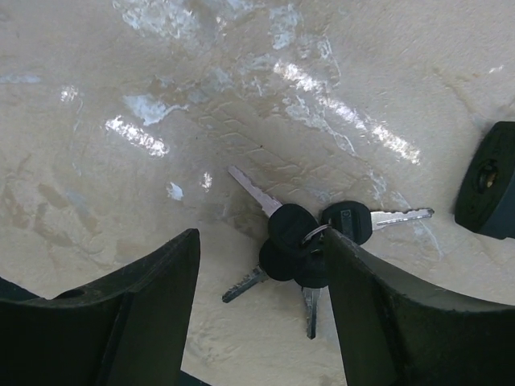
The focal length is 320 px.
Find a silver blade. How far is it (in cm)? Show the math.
Location: (269, 204)
Opposite edges: (230, 166), (274, 210)
Span in the image = √((274 − 230)² + (210 − 166)²) = 62 px
Real span ≈ 3.5 cm
Depth = focal length × real span ÷ span in the image = 320 × 3.5 ÷ 62 = 18.1 cm
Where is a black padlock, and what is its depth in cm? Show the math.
Location: (485, 203)
Opposite edges: (484, 137), (484, 235)
Span in the image = 235 − 137 = 98 px
Real span ≈ 5.2 cm
Depth = focal length × real span ÷ span in the image = 320 × 5.2 ÷ 98 = 17.0 cm
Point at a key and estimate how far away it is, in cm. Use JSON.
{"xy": [349, 217], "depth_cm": 17.6}
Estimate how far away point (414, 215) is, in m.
0.180
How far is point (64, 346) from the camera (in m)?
0.053
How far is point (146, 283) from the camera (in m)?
0.084
